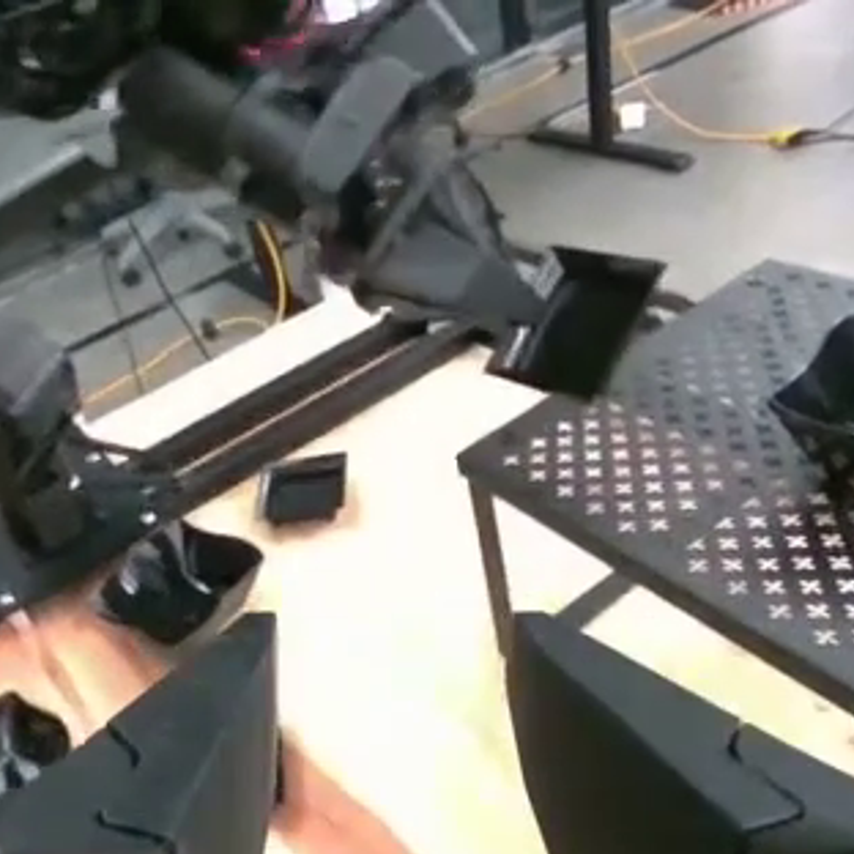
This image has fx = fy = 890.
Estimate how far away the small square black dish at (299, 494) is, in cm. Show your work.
Physical size ≈ 5.9 cm
Edge pixels: (261, 489), (343, 489)
Size in the image = 343 - 261 = 82 px
Depth = focal length × physical size / size in the image = 890 × 5.9 / 82 = 64.0 cm
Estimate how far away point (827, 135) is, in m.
2.755
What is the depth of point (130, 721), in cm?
7.5
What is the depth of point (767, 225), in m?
2.429
